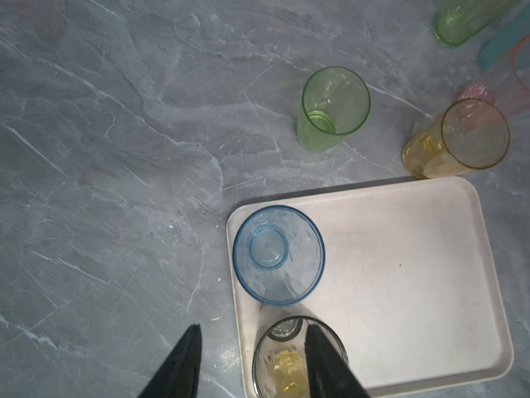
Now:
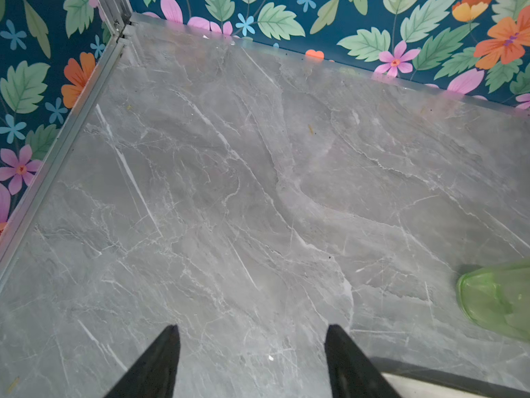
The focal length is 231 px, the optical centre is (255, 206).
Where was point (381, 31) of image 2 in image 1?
out of view
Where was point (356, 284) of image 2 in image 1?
[221, 157]
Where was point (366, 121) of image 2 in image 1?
[206, 19]
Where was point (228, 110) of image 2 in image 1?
[84, 57]
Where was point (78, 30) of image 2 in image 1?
out of view
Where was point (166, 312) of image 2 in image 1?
[90, 225]
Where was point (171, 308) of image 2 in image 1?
[92, 221]
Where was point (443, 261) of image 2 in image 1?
[285, 115]
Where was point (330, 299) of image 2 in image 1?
[204, 174]
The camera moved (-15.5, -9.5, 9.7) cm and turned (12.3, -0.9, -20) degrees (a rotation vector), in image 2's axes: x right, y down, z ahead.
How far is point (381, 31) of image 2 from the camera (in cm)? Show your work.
In image 1: out of view, so can't triangulate
Estimated depth ≈ 35.0 cm
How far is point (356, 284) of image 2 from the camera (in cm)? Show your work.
In image 1: (221, 157)
Lens distortion: small
Corrected for the turn = (221, 157) rotated by (-12.3, 0.9, 20) degrees = (235, 199)
Shift in x = 235 − 356 = -121 px
Pixels from centre = 235 − 255 = -20 px
Depth = (focal length × move right − pixels from centre × move ahead) ÷ shift = (231 × (-15.5) − (-20) × 9.7) ÷ (-121) = (-3580.5 − (-194)) ÷ (-121) = -3386.5 ÷ (-121) = 28.0 cm
